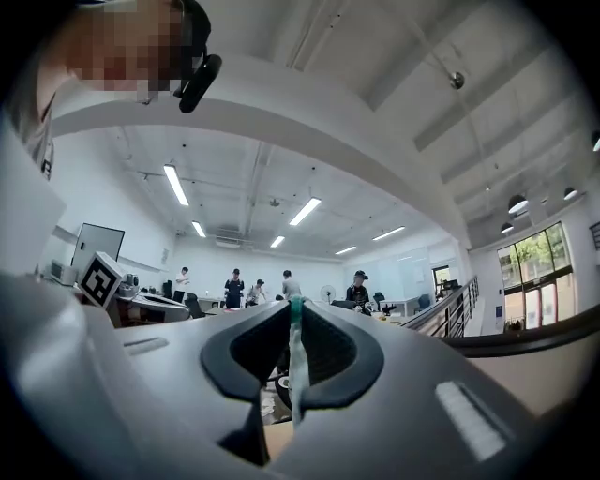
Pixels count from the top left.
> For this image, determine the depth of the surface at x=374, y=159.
The depth is 942 millimeters.
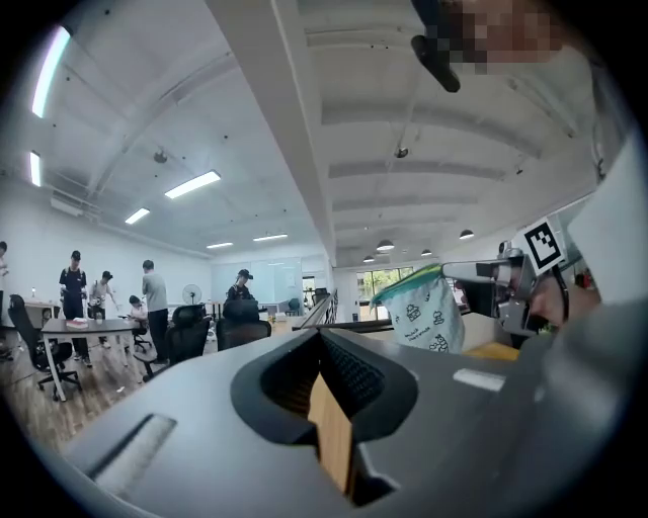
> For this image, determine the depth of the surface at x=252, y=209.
The depth is 4530 millimeters.
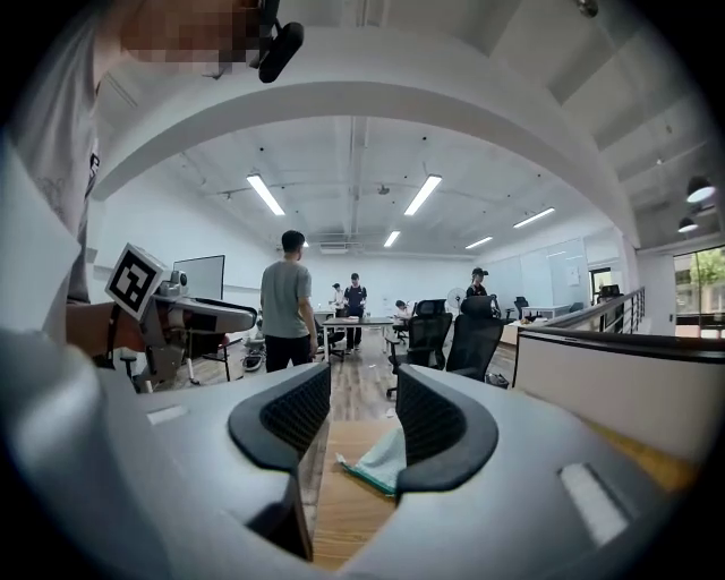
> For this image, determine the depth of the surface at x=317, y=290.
The depth is 6018 millimeters.
